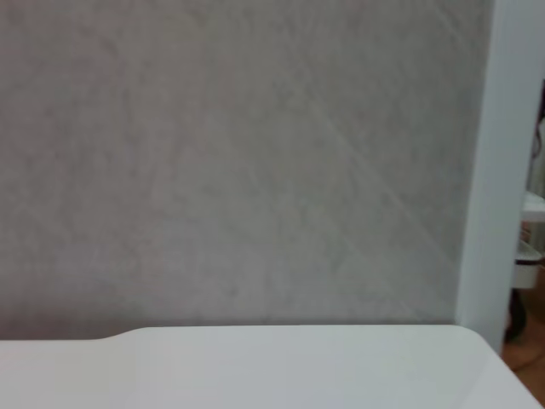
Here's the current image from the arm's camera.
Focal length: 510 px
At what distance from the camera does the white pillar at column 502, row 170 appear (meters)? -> Roughly 0.564 meters.
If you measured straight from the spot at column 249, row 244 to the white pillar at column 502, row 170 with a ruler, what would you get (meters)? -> Roughly 0.291 meters.
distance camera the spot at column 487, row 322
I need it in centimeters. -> Roughly 62.3 centimeters.
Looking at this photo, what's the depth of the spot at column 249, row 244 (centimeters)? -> Roughly 59.3 centimeters.
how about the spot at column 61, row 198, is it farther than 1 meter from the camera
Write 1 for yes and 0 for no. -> 0
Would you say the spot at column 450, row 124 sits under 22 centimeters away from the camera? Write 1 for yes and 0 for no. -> 0
